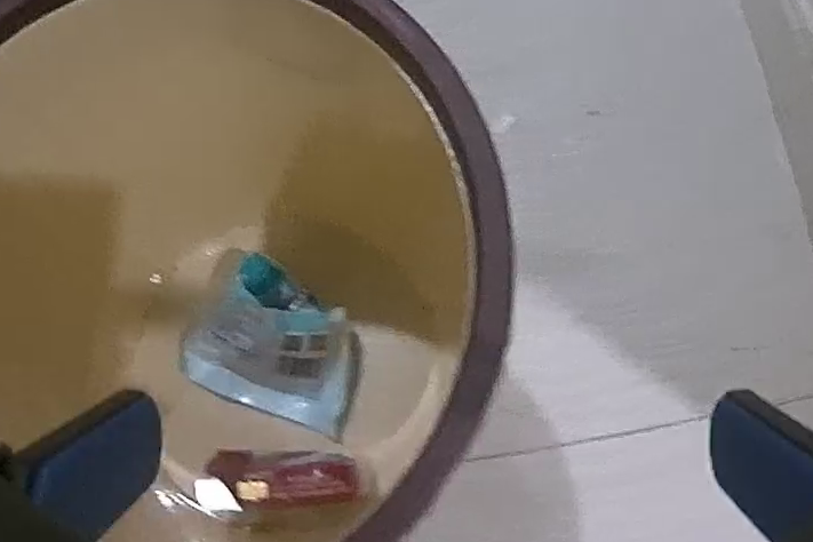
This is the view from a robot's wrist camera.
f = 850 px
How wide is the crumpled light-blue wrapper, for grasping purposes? 9.8 cm
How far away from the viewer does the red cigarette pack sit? 42.7 cm
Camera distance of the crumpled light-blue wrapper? 45.9 cm
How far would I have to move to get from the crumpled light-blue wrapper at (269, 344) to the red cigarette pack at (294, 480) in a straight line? 7.7 cm
